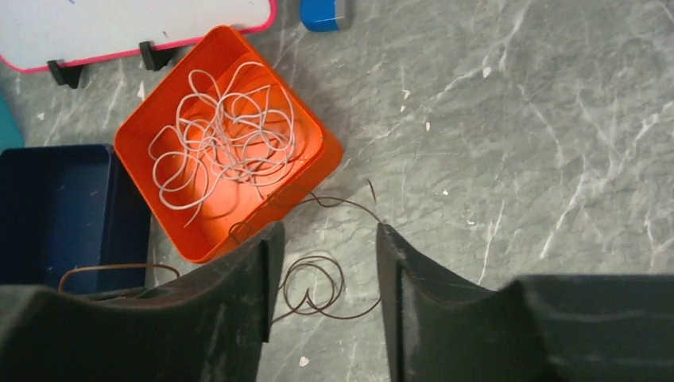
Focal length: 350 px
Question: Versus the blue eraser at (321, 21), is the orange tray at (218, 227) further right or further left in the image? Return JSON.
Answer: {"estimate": "left"}

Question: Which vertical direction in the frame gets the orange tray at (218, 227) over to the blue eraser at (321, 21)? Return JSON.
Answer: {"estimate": "up"}

